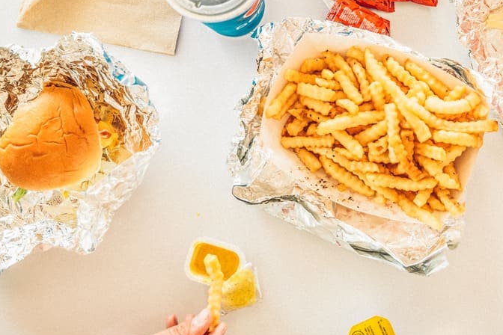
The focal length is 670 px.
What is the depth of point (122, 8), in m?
0.759
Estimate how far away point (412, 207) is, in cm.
66.3
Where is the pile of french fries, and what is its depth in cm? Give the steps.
Pixel: (382, 128)
Endpoints: (284, 87), (456, 159)
Span in pixels = sqrt((456 - 284)^2 + (159 - 87)^2) = 186 px
Physical span: about 18.6 cm
Depth = focal length * physical span / span in pixels = 670 * 18.6 / 186 = 67.0 cm
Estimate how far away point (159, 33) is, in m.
0.755
